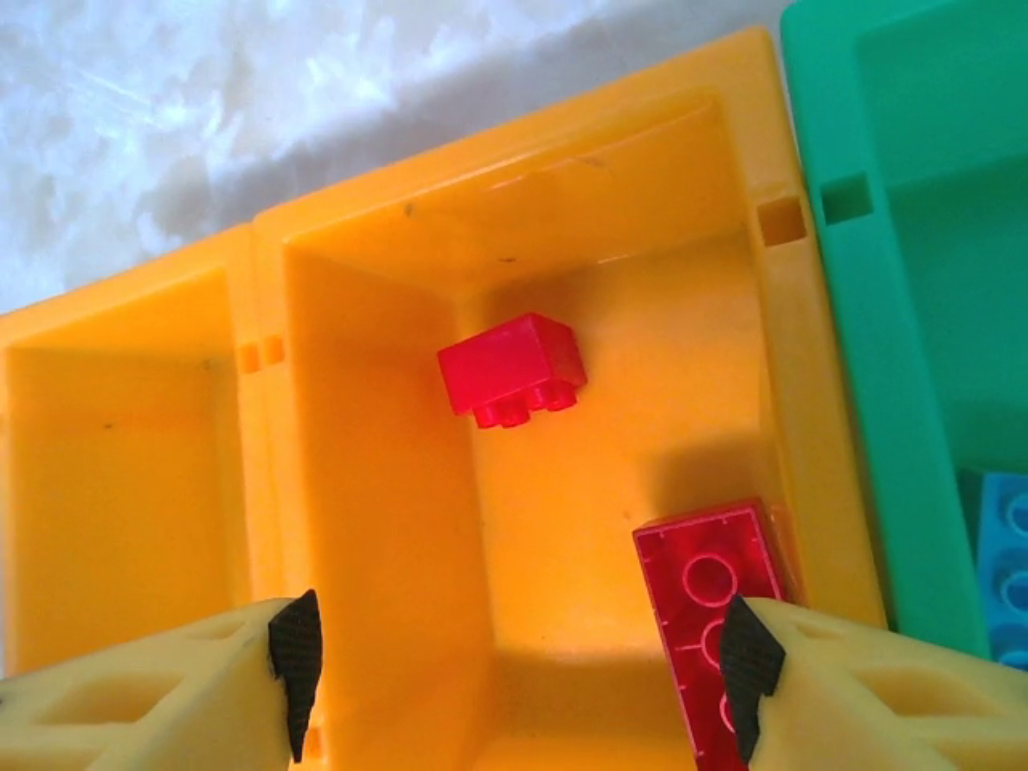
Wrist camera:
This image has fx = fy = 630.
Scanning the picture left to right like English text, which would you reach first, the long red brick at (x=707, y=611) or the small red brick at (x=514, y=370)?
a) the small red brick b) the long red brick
a)
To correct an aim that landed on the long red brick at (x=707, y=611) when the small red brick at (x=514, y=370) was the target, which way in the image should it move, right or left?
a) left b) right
a)
